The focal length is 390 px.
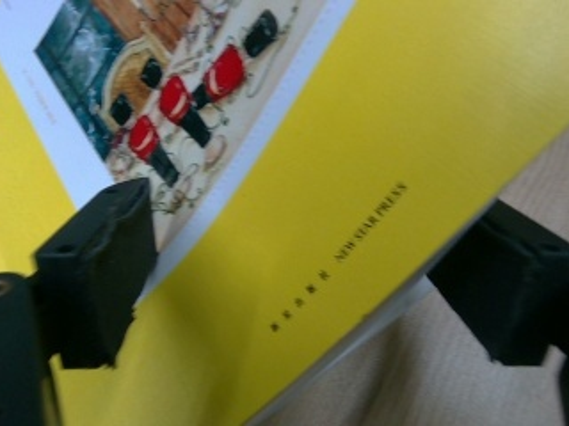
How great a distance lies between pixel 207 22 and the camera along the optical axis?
102 millimetres

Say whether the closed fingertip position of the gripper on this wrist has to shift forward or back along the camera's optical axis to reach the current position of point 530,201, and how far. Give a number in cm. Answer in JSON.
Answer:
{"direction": "forward", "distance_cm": 2.1}

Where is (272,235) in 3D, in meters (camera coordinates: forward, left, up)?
(0.085, 0.003, -0.005)

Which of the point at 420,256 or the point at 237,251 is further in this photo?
the point at 237,251

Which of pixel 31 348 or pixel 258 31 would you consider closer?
pixel 31 348

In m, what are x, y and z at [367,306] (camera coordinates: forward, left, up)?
(0.073, -0.015, -0.017)

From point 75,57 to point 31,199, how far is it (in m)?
0.05

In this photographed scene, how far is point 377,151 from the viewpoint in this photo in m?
0.07

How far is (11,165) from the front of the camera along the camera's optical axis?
0.433 feet

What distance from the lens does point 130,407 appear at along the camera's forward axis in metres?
0.09

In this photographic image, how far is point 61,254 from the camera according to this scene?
6.4 cm

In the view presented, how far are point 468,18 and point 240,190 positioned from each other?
5.6 cm

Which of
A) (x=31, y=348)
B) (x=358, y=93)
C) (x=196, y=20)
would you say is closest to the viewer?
(x=31, y=348)

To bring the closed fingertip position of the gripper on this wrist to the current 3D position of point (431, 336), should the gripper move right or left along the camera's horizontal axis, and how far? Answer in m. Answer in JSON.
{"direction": "right", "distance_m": 0.039}

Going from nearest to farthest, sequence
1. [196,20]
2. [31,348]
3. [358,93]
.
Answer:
1. [31,348]
2. [358,93]
3. [196,20]

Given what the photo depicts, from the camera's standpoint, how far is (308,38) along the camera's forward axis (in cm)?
8.4

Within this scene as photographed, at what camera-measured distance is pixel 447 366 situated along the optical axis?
109mm

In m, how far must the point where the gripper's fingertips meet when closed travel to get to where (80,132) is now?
0.07

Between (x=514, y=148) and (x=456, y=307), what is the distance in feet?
0.12

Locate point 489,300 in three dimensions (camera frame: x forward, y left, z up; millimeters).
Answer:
(74, -38, -16)

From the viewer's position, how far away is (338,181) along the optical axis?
7.8cm

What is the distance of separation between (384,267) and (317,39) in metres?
0.05

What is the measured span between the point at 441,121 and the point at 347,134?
0.02 m

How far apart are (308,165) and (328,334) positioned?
35 millimetres

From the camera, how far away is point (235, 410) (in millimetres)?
86

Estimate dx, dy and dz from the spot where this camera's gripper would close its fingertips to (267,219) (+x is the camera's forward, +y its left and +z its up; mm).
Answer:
(-26, 7, 1)

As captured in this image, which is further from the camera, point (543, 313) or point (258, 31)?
point (258, 31)
